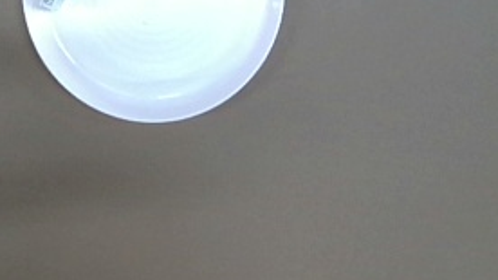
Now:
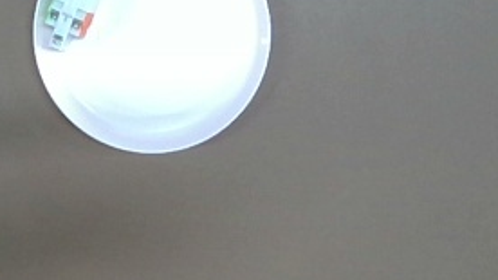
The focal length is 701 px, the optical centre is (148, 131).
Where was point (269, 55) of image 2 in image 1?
[282, 17]
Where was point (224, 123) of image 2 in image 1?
[231, 91]
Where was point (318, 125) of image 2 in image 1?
[333, 92]
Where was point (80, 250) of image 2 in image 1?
[75, 223]
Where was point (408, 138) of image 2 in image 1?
[430, 106]
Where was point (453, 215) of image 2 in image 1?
[475, 189]
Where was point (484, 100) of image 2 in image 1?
out of view
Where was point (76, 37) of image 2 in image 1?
out of view
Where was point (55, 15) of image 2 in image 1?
out of view
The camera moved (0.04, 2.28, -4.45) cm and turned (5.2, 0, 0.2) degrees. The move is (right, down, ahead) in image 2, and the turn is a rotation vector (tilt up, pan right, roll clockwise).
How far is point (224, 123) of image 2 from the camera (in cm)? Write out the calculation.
In image 1: (231, 91)
Lens distortion: small
With the camera's turn undone = (231, 91) rotated by (-5.2, 0, -0.2) degrees = (231, 154)
Parallax in y = 154 − 123 = 31 px
Pixels from centre = 154 − 131 = 23 px
Depth = (focal length × move down − pixels from centre × move ahead) ÷ parallax = (701 × 2.28 − 23 × (-4.45)) ÷ 31 = (1598.28 − (-102.35)) ÷ 31 = 1700.63 ÷ 31 = 54.9 cm
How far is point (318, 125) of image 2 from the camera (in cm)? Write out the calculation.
In image 1: (333, 92)
Lens distortion: small
With the camera's turn undone = (333, 92) rotated by (-5.2, 0, -0.2) degrees = (333, 155)
Parallax in y = 155 − 125 = 30 px
Pixels from centre = 155 − 131 = 24 px
Depth = (focal length × move down − pixels from centre × move ahead) ÷ parallax = (701 × 2.28 − 24 × (-4.45)) ÷ 30 = (1598.28 − (-106.8)) ÷ 30 = 1705.08 ÷ 30 = 56.8 cm
